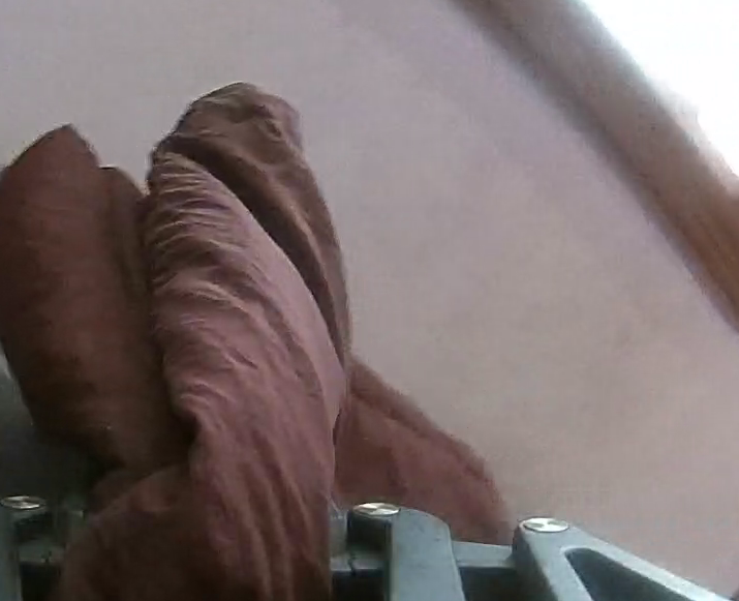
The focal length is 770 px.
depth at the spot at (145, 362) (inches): 5.0
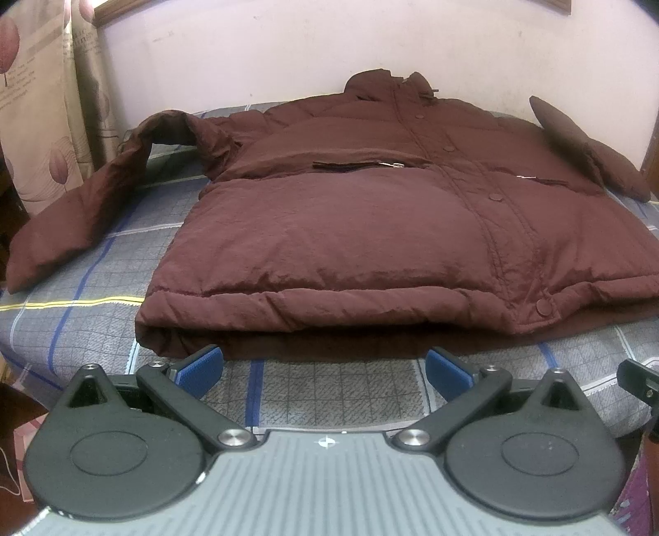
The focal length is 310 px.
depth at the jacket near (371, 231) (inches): 8.1
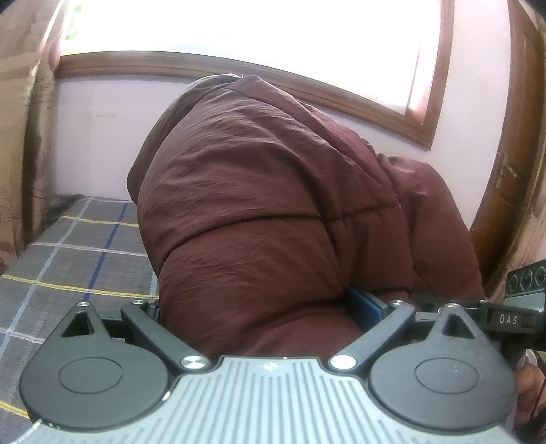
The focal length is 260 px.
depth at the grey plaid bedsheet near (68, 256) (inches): 11.3
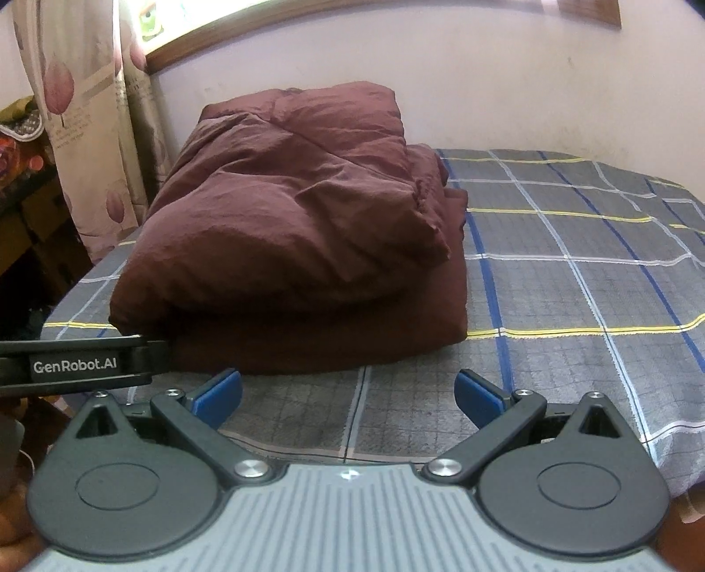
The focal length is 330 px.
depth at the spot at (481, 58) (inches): 18.3
